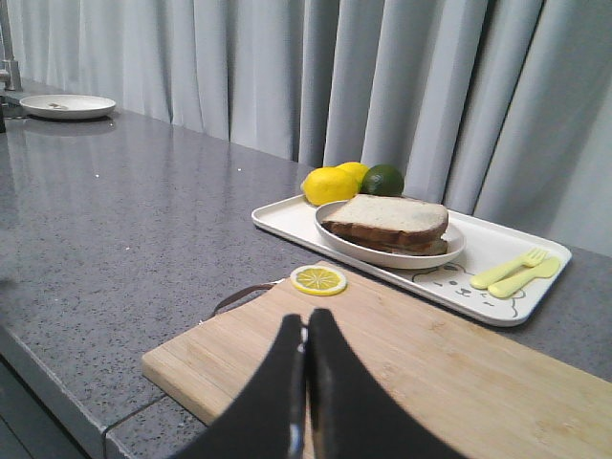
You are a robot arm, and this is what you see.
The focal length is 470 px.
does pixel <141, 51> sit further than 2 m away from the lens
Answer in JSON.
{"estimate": false}

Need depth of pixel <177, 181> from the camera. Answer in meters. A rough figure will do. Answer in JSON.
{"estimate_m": 0.81}

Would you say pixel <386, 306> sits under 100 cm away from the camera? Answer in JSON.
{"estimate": true}

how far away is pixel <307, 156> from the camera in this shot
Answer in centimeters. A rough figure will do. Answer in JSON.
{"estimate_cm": 100}

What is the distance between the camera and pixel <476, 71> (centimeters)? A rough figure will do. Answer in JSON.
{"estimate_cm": 74}

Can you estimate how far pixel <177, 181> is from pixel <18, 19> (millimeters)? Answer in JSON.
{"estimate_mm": 1346}

